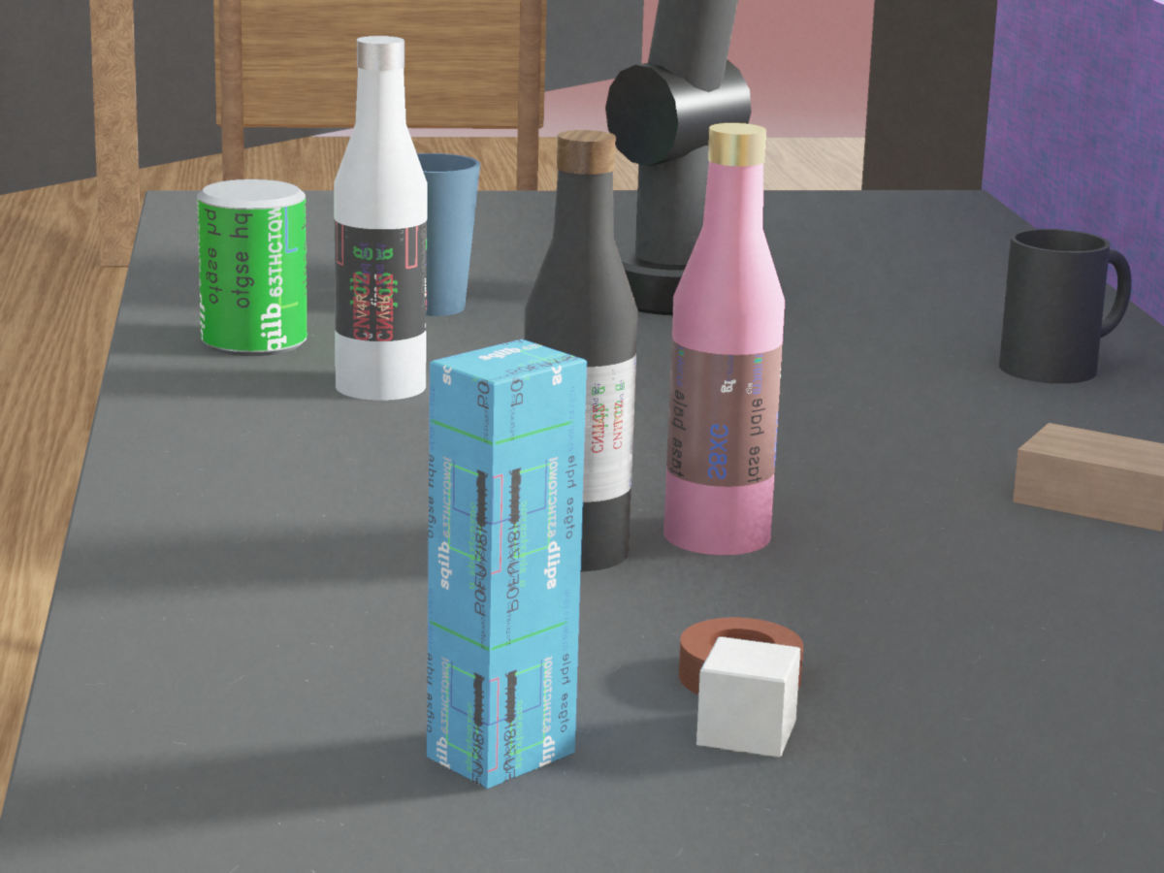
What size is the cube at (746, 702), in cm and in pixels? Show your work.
Actual size ~ 5.0 cm
Edge pixels: (740, 751), (755, 642)
Apparent size = sqrt((755 - 740)**2 + (751 - 642)**2) = 110 px
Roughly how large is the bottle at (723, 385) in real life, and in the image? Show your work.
Actual size ~ 23.5 cm
Edge pixels: (715, 554), (738, 123)
Apparent size = sqrt((738 - 715)**2 + (554 - 123)**2) = 432 px
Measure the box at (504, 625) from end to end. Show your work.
Actual size ~ 19.1 cm
Edge pixels: (502, 782), (508, 343)
Apparent size = sqrt((508 - 502)**2 + (782 - 343)**2) = 439 px
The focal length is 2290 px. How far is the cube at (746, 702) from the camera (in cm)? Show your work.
Distance = focal length * actual size / apparent size = 2290 * 5.0 / 110 = 104.1 cm
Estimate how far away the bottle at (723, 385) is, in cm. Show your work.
Distance = focal length * actual size / apparent size = 2290 * 23.5 / 432 = 124.6 cm
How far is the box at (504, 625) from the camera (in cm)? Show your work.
Distance = focal length * actual size / apparent size = 2290 * 19.1 / 439 = 99.6 cm
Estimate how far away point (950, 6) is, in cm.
268.7
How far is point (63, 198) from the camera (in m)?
5.209
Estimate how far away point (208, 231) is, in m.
1.567
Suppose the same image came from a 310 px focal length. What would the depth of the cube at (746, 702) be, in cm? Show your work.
Distance = focal length * actual size / apparent size = 310 * 5.0 / 110 = 14.1 cm
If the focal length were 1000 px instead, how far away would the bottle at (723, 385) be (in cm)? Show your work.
Distance = focal length * actual size / apparent size = 1000 * 23.5 / 432 = 54.4 cm
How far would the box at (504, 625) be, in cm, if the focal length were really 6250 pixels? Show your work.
Distance = focal length * actual size / apparent size = 6250 * 19.1 / 439 = 271.9 cm
